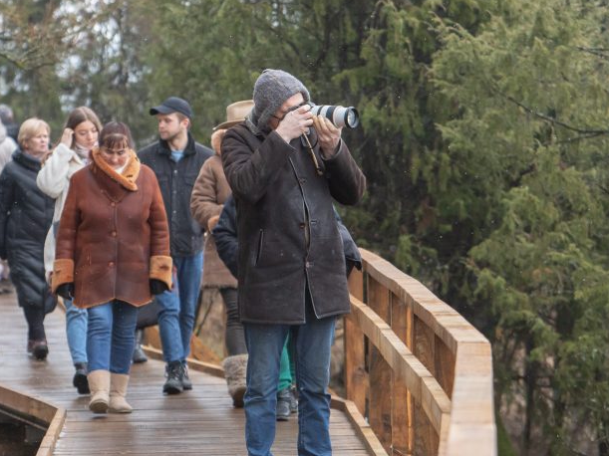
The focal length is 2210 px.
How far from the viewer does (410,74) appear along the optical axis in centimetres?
2154

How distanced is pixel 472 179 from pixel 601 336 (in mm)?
3758

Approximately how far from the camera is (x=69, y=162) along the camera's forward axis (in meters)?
13.7

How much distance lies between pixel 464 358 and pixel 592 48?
43.8ft

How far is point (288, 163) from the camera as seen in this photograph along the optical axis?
28.8ft

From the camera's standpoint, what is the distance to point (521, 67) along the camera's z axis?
62.4 feet

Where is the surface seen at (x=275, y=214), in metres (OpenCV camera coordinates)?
(-0.11, -0.05, 8.69)

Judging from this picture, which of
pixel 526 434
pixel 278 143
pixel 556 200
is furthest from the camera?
pixel 526 434

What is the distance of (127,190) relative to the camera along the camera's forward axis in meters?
12.0

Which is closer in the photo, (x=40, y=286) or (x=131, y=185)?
(x=131, y=185)

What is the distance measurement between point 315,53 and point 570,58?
4.95 meters

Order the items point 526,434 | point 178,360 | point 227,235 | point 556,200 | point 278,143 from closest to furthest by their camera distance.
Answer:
point 278,143, point 227,235, point 178,360, point 556,200, point 526,434

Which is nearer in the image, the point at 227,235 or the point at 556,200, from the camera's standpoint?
the point at 227,235

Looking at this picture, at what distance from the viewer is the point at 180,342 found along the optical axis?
1392cm

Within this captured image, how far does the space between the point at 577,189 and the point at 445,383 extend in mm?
10692

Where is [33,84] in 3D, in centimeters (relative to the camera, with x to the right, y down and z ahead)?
(-453, -241, 3679)

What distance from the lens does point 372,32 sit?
71.0 feet

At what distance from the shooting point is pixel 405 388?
1093cm

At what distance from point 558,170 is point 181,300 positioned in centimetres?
600

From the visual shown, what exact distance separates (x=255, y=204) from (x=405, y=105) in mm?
13249

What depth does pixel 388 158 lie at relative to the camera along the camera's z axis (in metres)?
22.8

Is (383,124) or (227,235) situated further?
(383,124)

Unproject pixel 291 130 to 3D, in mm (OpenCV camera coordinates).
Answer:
(-49, -368, 8364)
